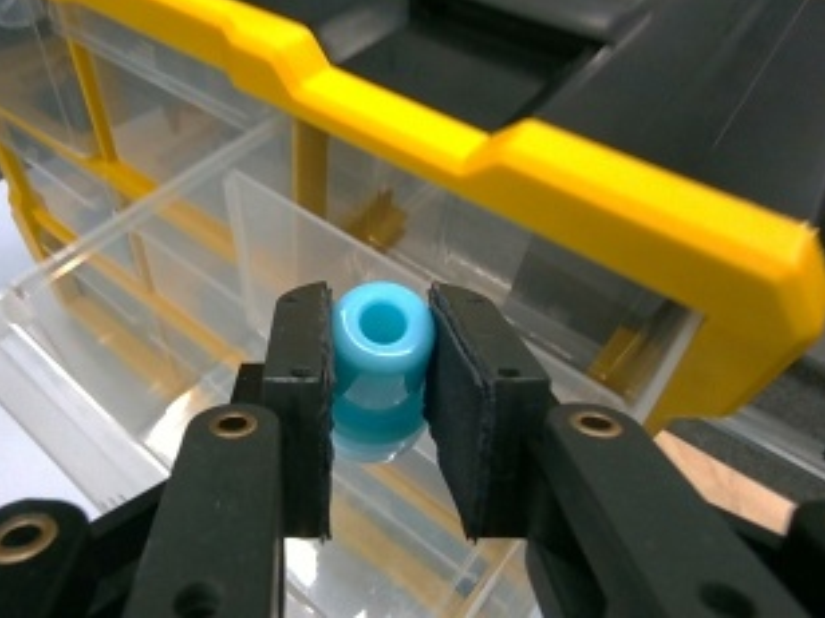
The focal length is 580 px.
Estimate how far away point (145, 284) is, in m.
0.161
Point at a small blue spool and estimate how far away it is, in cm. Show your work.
Position in the image: (381, 317)
Endpoints: (383, 282), (383, 461)
Span in the image = 461 - 282 = 179 px
Physical span ≈ 3.4 cm
Distance from the camera = focal length · physical span / span in the image = 580 · 3.4 / 179 = 11.0 cm
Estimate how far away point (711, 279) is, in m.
0.113
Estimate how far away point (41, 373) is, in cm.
11.4
